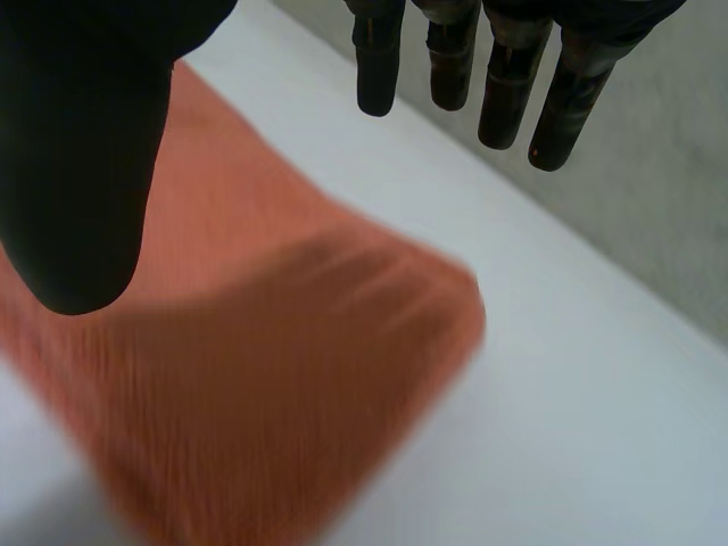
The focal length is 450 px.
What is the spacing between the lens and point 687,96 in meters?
0.517

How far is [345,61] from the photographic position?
28.08 inches

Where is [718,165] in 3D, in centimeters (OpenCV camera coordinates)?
(41.8, -12.1, 51.8)

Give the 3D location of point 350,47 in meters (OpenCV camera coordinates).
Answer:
(-0.015, -0.360, 0.724)

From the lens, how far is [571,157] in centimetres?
59.6

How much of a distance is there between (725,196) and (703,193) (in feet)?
0.068

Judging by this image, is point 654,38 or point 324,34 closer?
point 654,38

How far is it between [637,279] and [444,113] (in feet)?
1.168

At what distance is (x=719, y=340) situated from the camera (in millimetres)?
563

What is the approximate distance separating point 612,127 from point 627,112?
23mm

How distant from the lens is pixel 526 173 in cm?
63.3

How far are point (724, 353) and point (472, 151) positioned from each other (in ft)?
1.378

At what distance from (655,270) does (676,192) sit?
10.1 cm

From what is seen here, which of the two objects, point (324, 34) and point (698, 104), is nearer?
point (698, 104)

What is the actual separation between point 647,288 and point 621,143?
193 mm

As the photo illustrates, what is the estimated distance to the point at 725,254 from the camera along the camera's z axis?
0.537m

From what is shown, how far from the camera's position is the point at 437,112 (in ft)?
2.218

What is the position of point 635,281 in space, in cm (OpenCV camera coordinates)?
(36.8, 1.6, 59.5)

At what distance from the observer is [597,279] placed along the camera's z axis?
1.819ft

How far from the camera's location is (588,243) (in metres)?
0.613
